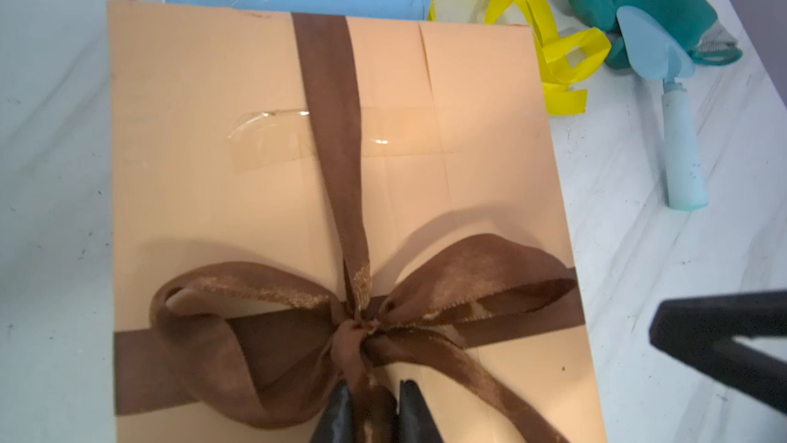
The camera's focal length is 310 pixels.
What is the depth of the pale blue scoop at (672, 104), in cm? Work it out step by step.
Actual size ≈ 18.5 cm
Edge pixels: (647, 14), (701, 207)
Apparent size = √((701 - 647)² + (207 - 14)²) = 200 px
Depth = focal length × actual size / apparent size = 310 × 18.5 / 200 = 28.7 cm
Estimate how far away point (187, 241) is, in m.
0.095
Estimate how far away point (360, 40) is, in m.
0.118
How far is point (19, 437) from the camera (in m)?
0.189
